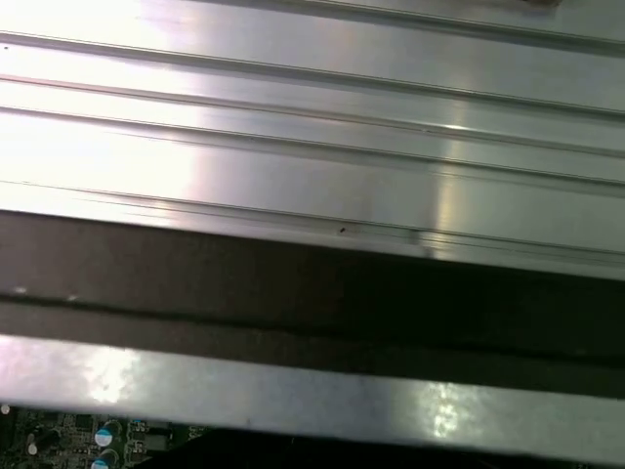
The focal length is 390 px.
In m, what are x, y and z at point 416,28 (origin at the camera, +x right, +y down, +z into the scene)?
(0.058, -0.117, 0.213)

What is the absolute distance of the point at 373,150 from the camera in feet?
0.70

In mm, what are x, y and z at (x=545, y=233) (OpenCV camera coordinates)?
(130, -4, 213)

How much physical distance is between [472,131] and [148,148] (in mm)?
179

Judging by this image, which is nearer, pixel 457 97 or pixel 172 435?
pixel 172 435

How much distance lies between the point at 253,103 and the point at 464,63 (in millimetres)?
119

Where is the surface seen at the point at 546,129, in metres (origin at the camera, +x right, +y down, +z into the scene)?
(0.132, -0.062, 0.215)

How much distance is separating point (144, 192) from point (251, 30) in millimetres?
106

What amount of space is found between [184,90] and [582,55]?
0.22 m

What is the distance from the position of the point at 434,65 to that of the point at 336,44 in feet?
0.18

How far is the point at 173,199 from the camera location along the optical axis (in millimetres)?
211

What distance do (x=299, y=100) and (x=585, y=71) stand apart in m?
0.16

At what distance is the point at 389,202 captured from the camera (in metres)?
0.21

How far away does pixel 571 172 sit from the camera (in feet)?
0.71

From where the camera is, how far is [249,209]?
0.695 ft

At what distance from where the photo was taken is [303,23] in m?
0.21

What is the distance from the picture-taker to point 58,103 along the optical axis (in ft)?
0.67

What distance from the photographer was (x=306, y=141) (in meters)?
0.21

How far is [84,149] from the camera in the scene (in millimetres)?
208

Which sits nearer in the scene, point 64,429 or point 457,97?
point 64,429

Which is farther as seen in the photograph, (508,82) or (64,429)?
(508,82)
